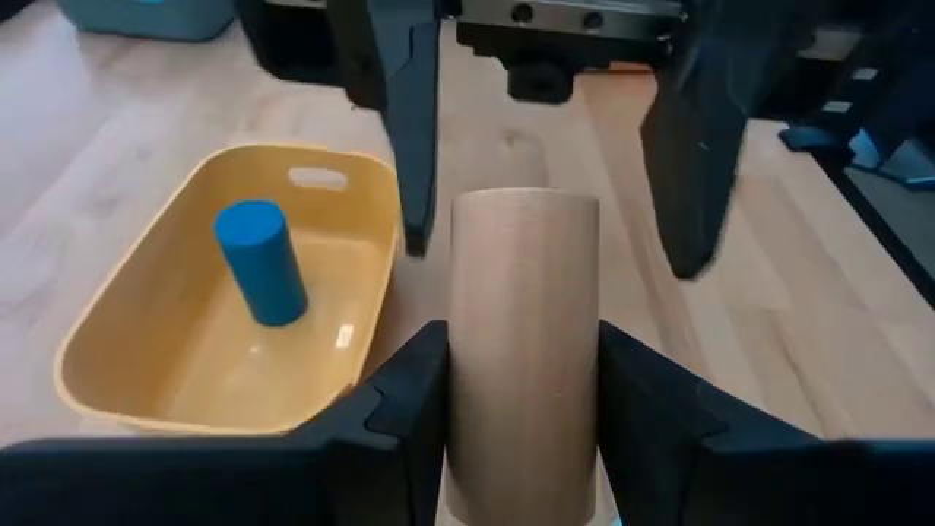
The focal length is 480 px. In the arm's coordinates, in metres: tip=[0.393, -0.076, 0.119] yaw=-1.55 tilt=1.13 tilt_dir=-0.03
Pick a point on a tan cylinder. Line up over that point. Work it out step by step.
Tan cylinder: pixel (523, 344)
Spot straight below the gripper: (515, 350)
Gap right in the image ≈ -0.003 m
Gap up in the image ≈ -0.015 m
Image right, in the arm's axes = (cos(yaw), sin(yaw)) = (cos(-1.55), sin(-1.55)) = (0.021, -1.000)
Image up, in the arm's axes = (-sin(yaw), cos(yaw)) = (1.000, 0.021)
Move = gap right × image right + gap up × image up = -0.003 × (0.021, -1.000) + (-0.015) × (1.000, 0.021) = (-0.015, 0.003) m
Target = tip + move = (0.393, -0.076) + (-0.015, 0.003) = (0.378, -0.073) m
Length of the move = √((-0.015)² + 0.003²) = 0.015 m
Lined up already (within 0.02 m)? 0.015 < 0.02, so yes
